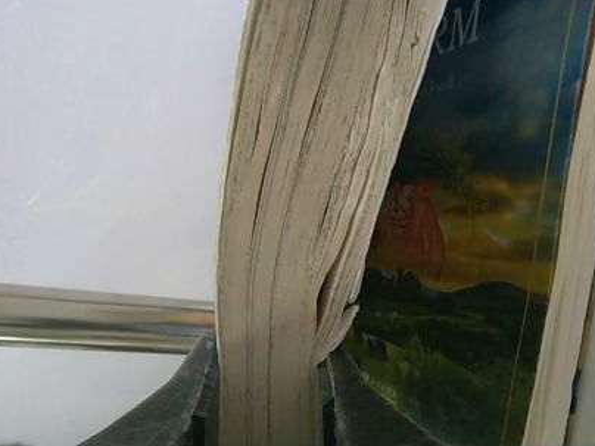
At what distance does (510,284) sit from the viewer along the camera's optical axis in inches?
5.54

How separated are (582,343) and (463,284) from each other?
37mm

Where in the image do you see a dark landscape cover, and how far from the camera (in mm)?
[476,212], 158 mm

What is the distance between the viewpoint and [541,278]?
13.1 cm

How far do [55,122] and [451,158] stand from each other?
1.486 feet

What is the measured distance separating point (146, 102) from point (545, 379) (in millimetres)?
493

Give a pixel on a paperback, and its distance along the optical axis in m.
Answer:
(284, 137), 0.118 m

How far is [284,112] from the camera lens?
0.118 meters

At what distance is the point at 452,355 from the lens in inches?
6.23

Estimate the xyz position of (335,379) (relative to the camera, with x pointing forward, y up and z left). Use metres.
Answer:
(0.108, -0.030, -0.007)

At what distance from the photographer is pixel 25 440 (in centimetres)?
60.6

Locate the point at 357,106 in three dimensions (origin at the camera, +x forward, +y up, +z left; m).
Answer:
(0.121, 0.024, -0.012)

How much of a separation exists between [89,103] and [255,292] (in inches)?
18.60

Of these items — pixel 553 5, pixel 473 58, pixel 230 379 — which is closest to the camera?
pixel 230 379

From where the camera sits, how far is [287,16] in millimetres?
117

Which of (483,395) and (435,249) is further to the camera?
(435,249)

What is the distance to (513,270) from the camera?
0.461ft

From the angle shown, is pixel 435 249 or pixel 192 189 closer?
pixel 435 249

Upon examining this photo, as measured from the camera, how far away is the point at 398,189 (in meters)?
0.199
